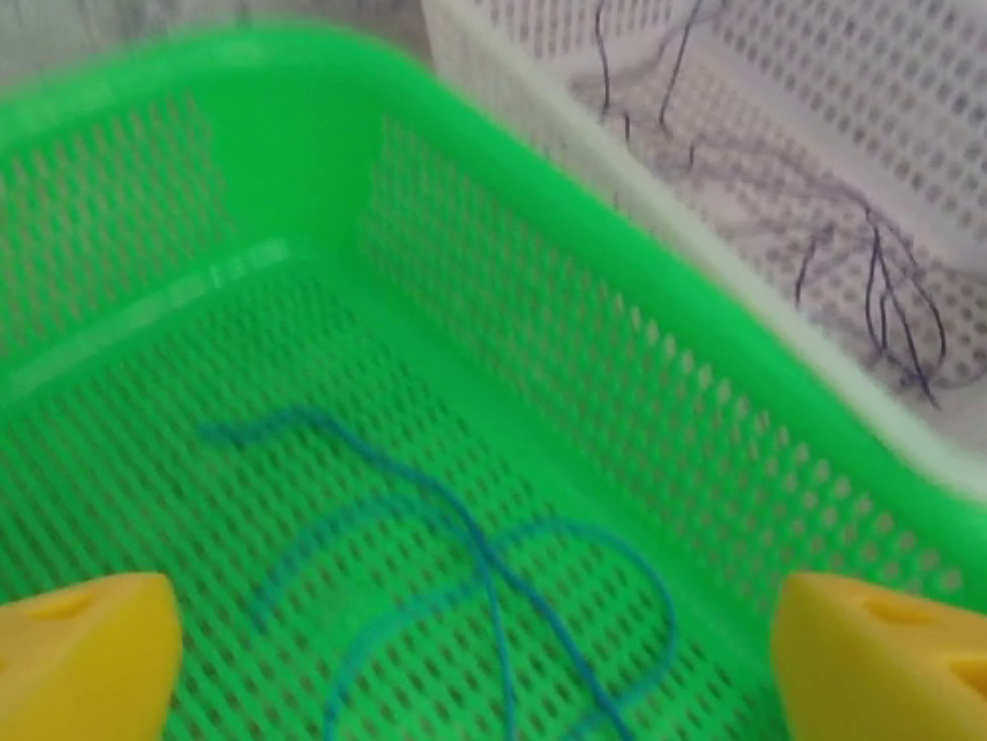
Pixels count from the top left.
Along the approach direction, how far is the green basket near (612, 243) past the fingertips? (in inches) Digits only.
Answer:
6.7
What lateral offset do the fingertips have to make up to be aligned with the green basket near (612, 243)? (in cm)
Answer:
4.5 to the right
